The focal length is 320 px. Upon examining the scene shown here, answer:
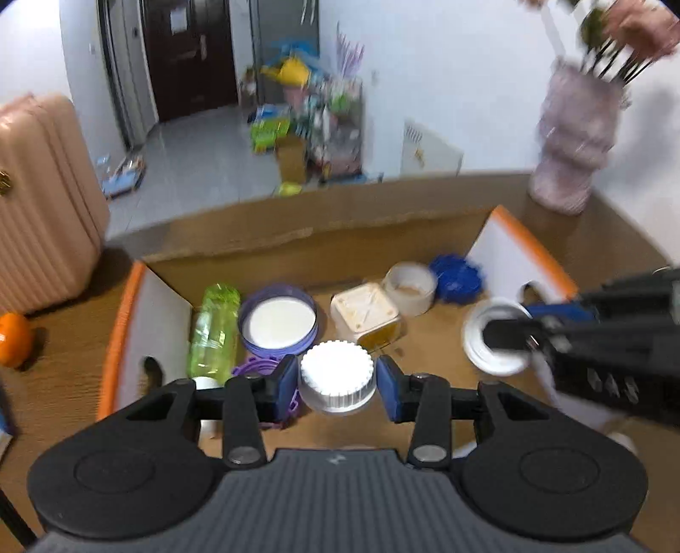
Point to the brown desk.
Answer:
(55, 383)

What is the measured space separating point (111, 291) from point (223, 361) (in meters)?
0.204

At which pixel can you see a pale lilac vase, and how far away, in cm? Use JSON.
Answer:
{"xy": [574, 141], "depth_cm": 32.3}

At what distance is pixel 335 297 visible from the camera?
9.53 inches

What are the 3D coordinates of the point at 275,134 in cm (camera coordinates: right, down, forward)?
(-49.8, -117.2, 226.1)

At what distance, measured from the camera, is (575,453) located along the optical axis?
0.157 feet

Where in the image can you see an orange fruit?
(15, 338)

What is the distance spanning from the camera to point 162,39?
2.642 meters

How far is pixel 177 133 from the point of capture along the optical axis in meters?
3.094

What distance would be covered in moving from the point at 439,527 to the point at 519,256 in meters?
0.259

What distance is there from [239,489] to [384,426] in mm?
173

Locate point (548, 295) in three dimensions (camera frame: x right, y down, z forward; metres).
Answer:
(0.169, 0.009, 0.215)

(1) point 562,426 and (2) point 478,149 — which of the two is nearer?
(1) point 562,426

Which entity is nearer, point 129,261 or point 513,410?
point 513,410

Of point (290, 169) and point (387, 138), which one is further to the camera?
point (290, 169)

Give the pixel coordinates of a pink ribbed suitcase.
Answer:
[43,192]

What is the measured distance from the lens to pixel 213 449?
0.185 metres

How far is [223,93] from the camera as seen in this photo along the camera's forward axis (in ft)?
11.495

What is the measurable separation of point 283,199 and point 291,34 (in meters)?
2.504

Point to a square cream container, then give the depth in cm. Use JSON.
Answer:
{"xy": [366, 313], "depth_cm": 23.2}

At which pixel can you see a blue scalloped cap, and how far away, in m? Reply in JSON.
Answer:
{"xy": [457, 279], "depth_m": 0.272}

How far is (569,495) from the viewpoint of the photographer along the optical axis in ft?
0.121

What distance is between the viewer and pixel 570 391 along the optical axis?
3.46 inches
